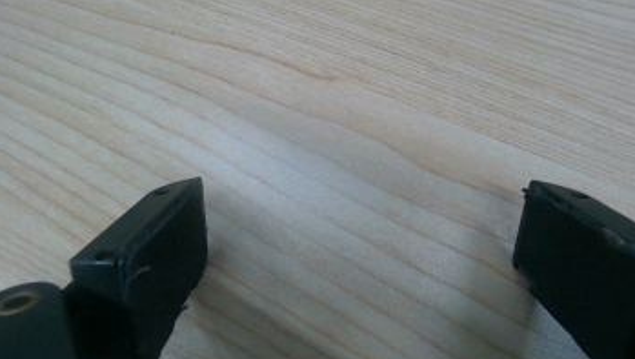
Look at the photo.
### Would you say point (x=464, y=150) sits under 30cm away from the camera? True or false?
true

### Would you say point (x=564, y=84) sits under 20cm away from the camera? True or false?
true

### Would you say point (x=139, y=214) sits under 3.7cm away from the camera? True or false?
false

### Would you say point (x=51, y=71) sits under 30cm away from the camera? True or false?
true

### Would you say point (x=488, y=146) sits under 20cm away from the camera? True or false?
true

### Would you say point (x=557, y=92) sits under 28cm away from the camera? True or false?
true

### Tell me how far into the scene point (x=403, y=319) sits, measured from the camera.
about 11cm

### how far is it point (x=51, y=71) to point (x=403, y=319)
about 15cm

